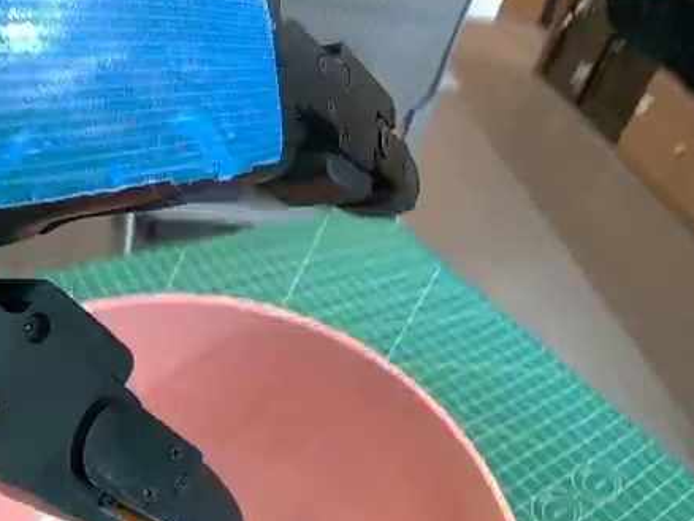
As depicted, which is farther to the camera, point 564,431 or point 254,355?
point 564,431

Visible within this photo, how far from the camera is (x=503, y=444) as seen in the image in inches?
13.52

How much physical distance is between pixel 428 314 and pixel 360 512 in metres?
0.206

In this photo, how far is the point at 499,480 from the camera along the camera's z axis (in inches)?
12.67

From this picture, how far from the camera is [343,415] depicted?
0.799 ft

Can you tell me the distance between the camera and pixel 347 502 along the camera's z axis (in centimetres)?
24.1

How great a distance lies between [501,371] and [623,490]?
92 millimetres

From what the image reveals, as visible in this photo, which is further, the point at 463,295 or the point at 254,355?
the point at 463,295

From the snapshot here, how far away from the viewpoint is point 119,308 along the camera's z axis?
224 mm

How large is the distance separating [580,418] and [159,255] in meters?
0.281

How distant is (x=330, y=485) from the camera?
245mm

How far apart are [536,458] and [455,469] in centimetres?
14.6

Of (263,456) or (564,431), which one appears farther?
(564,431)

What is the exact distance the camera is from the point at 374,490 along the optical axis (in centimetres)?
23.6

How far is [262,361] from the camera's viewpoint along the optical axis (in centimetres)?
24.8

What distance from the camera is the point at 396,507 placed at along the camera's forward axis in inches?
9.00

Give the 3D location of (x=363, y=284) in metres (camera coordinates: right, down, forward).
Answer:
(0.011, 0.017, 0.438)

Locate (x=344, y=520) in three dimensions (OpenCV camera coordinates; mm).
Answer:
(-1, 100, 240)

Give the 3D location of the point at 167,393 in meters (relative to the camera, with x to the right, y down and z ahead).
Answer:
(-0.072, 0.053, 0.243)

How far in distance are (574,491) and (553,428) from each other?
42mm

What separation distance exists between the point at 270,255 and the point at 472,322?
14.7cm
